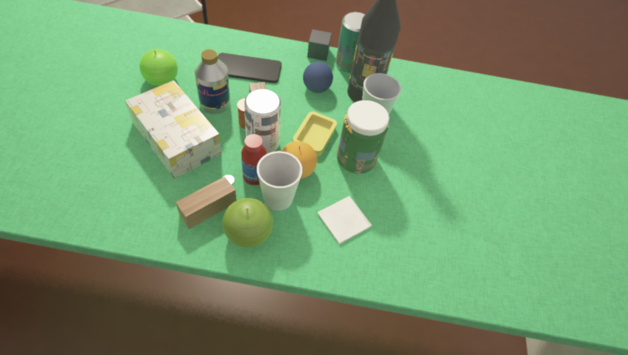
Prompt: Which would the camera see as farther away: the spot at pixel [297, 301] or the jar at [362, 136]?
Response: Looks like the spot at pixel [297, 301].

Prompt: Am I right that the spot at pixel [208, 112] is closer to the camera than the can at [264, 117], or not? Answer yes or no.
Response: no

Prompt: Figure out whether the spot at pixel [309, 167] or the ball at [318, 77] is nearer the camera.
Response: It looks like the spot at pixel [309, 167] is nearer.

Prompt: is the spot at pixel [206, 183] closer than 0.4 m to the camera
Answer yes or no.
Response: no

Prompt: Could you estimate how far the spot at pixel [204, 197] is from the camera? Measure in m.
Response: I'd estimate 0.774 m.

